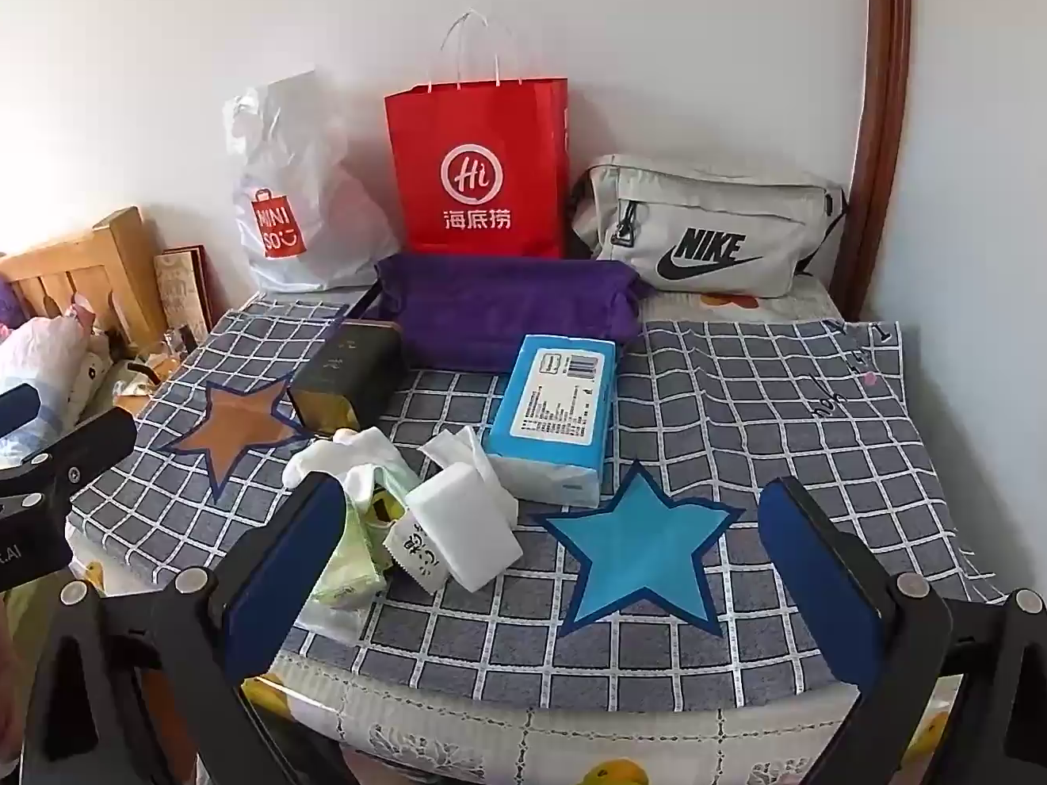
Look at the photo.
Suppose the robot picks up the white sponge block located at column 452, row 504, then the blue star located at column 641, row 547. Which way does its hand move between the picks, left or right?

right

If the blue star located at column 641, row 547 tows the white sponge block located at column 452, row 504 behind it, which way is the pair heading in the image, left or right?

right

